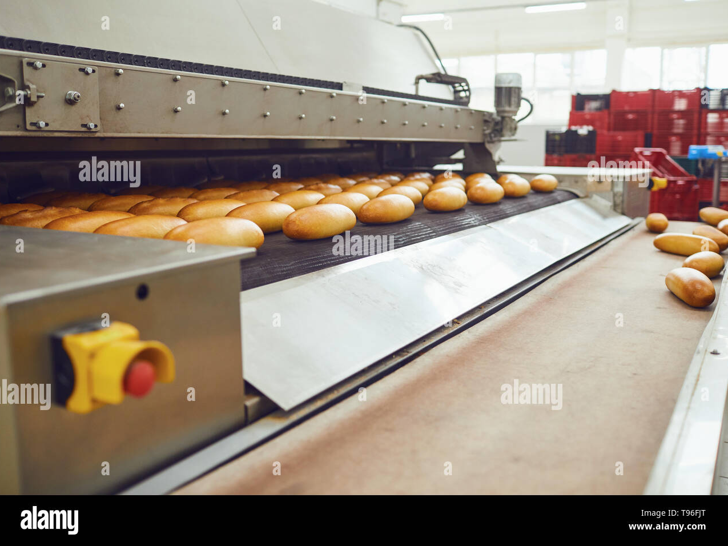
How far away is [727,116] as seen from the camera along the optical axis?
6291mm

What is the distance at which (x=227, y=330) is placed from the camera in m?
0.81

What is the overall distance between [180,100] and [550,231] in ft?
5.21

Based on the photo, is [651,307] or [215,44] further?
[215,44]

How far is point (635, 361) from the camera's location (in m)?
1.21

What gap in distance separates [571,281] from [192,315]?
148 centimetres

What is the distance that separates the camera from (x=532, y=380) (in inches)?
43.2

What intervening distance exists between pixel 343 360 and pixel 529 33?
406 inches

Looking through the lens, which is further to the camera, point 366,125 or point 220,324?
point 366,125

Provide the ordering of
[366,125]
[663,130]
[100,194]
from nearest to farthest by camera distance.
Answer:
[100,194] → [366,125] → [663,130]

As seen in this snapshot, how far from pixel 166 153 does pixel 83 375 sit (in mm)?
1670

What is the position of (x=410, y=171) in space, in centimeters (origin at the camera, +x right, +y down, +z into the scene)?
(24, -53, 308)

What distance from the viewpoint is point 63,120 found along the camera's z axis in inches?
43.3

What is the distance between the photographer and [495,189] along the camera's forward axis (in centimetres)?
244

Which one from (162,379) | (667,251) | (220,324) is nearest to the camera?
(162,379)

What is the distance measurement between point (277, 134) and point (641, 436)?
1.19m

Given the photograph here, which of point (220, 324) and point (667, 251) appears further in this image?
point (667, 251)

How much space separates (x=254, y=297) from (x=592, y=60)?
1065 centimetres

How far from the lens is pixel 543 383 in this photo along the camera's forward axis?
108 centimetres

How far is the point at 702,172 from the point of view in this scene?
5907mm

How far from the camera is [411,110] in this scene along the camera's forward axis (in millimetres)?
2284

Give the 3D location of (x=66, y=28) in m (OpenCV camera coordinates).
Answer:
(-0.83, -0.68, 1.64)

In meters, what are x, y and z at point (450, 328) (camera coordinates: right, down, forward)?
(0.20, 0.13, 1.35)
